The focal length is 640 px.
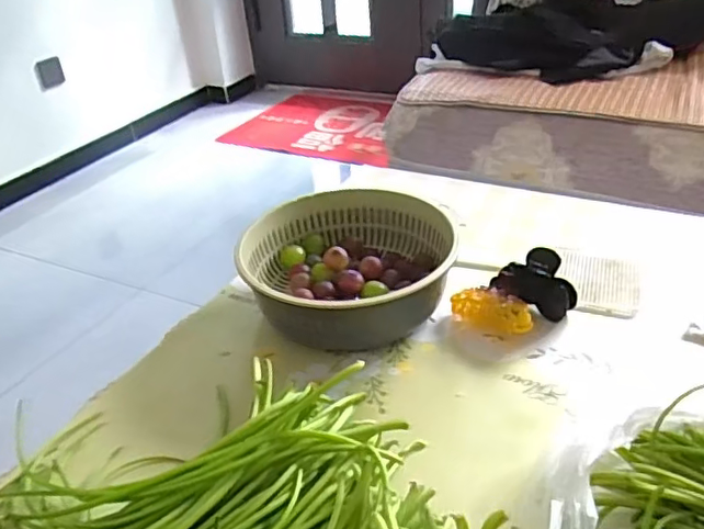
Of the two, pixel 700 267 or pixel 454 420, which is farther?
pixel 700 267

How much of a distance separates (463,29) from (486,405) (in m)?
1.212

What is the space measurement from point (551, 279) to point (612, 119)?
2.301 ft

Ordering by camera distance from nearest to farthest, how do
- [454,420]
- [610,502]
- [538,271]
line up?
[610,502]
[454,420]
[538,271]

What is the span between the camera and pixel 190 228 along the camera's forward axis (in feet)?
7.172

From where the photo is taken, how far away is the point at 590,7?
64.23 inches

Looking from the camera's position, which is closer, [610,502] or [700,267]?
[610,502]

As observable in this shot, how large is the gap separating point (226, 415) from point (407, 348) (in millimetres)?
181

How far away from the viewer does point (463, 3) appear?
2583 mm

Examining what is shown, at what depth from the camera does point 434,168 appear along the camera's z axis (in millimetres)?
1414

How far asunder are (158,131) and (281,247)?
211.9 cm

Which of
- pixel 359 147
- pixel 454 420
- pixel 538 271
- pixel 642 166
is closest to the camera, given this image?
pixel 454 420

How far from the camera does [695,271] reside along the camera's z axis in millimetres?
676

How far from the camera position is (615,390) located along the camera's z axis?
54.5cm

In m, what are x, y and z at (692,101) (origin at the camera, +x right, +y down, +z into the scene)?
(0.661, -0.316, 1.233)

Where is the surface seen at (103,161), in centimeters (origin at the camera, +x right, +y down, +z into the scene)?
(-92.2, -38.1, 235.8)

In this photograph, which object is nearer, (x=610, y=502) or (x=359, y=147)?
(x=610, y=502)

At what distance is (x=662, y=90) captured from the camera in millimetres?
1309

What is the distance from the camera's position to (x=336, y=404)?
501mm

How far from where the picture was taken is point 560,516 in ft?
1.228

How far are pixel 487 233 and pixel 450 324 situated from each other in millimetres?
186

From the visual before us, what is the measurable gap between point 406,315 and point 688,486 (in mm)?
274

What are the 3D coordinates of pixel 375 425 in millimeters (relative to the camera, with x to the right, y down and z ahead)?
(18, 122, 481)
